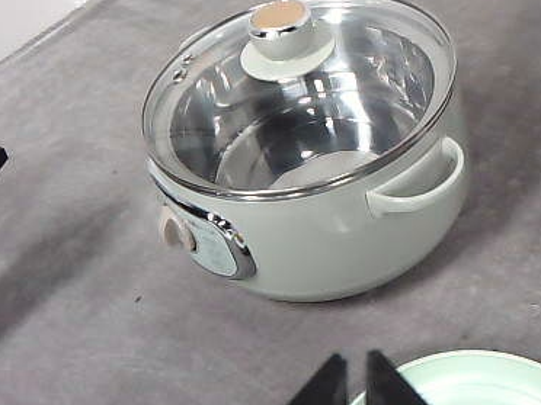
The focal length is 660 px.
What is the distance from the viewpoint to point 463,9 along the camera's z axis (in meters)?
0.741

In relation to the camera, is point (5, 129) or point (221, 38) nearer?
point (221, 38)

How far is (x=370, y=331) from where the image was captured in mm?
487

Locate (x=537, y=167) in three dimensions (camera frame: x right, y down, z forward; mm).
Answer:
(231, -31, 549)

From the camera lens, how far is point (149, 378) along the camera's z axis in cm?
51.7

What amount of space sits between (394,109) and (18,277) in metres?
0.373

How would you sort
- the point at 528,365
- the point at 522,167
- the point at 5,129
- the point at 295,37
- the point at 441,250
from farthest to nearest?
the point at 5,129, the point at 522,167, the point at 441,250, the point at 295,37, the point at 528,365

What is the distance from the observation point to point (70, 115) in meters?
0.799

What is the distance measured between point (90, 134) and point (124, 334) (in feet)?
0.947

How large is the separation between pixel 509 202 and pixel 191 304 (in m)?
0.278

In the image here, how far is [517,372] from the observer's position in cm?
41.1

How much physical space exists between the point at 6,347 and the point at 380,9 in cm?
41.7

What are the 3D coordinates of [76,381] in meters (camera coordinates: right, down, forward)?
(-0.149, 0.139, 0.534)

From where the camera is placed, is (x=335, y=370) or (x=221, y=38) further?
(x=221, y=38)

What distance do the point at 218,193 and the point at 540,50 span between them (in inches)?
15.98

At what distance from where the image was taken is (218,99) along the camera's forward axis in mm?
567

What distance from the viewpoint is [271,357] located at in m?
0.497

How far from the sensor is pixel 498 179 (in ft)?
1.813

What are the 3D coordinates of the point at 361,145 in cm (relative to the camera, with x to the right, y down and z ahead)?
(8.3, -5.2, 59.9)

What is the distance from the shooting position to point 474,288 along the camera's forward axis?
0.486 meters

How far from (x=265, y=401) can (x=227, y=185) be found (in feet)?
0.619

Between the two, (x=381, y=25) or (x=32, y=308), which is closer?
(x=381, y=25)

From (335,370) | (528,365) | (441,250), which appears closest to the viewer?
(335,370)
